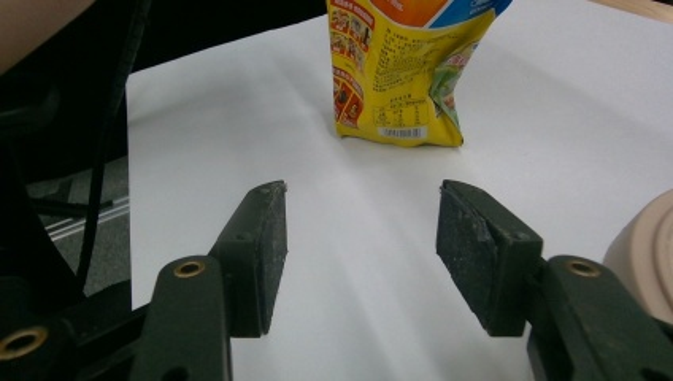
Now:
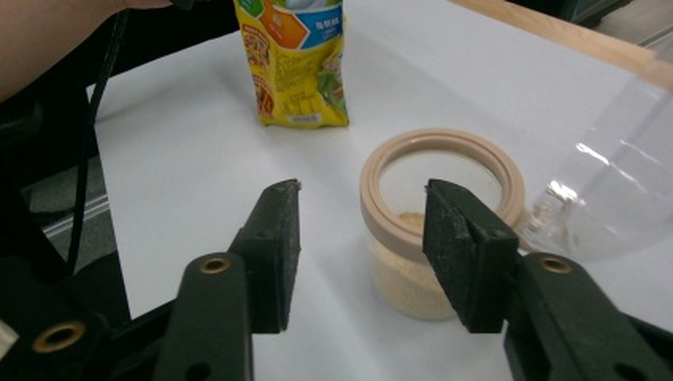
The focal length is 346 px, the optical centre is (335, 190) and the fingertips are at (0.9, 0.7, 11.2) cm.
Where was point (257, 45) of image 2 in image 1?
[350, 25]
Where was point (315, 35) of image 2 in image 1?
[457, 7]
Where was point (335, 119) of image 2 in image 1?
[444, 137]
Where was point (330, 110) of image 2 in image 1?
[440, 123]
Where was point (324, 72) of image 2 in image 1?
[444, 68]
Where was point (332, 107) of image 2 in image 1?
[443, 119]
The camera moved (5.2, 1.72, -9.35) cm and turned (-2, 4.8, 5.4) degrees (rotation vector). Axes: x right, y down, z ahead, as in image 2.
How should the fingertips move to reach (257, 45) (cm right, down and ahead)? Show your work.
In image 1: (350, 25)
Lens distortion: small
Corrected for the turn = (350, 25) rotated by (2, -4.8, -5.4) degrees = (305, 10)
Shift in x = 305 - 257 = 48 px
Pixels from centre = 305 - 335 = -30 px
Depth = (focal length · move right - pixels from centre · move ahead) / shift = (346 · 5.2 - (-30) · (-9.35)) / 48 = (1799.2 - 280.5) / 48 = 1518.7 / 48 = 31.6 cm
Right of the camera = (x - centre x) · depth / focal length = (257 - 335) · 31.6 / 346 = -7.1 cm
Down from the camera = (y - centre y) · depth / focal length = (45 - 190) · 31.6 / 346 = -13.2 cm
Offset = (right, down, depth) - fingertips = (-7.1, -13.2, 31.6) - (0.9, 0.7, 11.2) = (-8.0, -13.9, 20.4) cm
Would closing now pinch that exact spot? no
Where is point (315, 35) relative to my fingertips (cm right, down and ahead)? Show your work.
In image 1: (457, 7)
Lens distortion: small
Corrected for the turn = (457, 7) rotated by (2, -4.8, -5.4) degrees = (409, -14)
Shift in x = 409 - 315 = 94 px
Pixels from centre = 409 - 335 = 74 px
Depth = (focal length · move right - pixels from centre · move ahead) / shift = (346 · 5.2 - 74 · (-9.35)) / 94 = (1799.2 - (-691.9)) / 94 = 2491.1 / 94 = 26.5 cm
Right of the camera = (x - centre x) · depth / focal length = (315 - 335) · 26.5 / 346 = -1.5 cm
Down from the camera = (y - centre y) · depth / focal length = (35 - 190) · 26.5 / 346 = -11.9 cm
Offset = (right, down, depth) - fingertips = (-1.5, -11.9, 26.5) - (0.9, 0.7, 11.2) = (-2.4, -12.6, 15.3) cm
Would closing now pinch that exact spot? no
